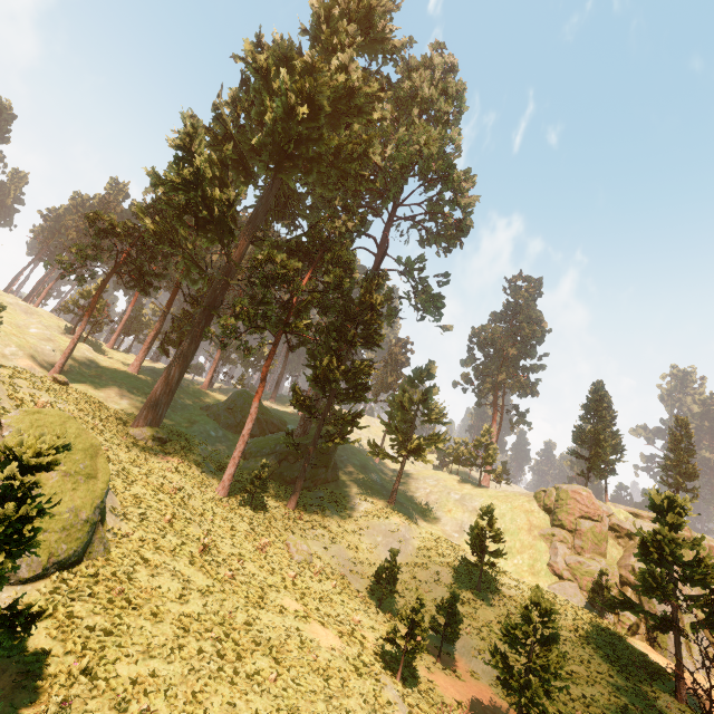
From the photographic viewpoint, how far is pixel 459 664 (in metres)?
19.8

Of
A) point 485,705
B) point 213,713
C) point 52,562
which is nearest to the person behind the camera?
point 213,713

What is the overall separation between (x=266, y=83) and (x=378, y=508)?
141ft

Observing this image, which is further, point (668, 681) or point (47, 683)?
point (668, 681)

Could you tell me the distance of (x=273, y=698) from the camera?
11.6m

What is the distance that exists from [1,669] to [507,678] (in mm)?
18026

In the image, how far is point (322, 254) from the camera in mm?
36281

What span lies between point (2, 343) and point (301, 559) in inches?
1269

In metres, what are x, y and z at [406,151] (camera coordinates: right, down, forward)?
(5.55, -23.01, 39.91)

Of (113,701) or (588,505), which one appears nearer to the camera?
(113,701)

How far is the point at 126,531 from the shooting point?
16250 mm

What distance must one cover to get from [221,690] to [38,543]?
7.76 m

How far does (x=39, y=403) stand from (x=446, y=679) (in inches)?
1025

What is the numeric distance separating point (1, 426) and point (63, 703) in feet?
29.2

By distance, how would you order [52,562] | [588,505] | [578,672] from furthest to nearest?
1. [588,505]
2. [578,672]
3. [52,562]

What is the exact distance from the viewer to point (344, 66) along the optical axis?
3684 cm

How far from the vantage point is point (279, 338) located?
31.2 meters

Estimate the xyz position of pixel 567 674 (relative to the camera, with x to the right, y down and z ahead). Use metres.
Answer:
(11.97, 18.07, 20.33)

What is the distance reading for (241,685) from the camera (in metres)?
11.7

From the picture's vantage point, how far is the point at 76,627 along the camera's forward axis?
10.9 metres

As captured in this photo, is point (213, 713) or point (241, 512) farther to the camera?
point (241, 512)

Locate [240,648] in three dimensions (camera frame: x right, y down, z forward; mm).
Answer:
(-4324, 10821, 13242)

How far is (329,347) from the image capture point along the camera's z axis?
106ft
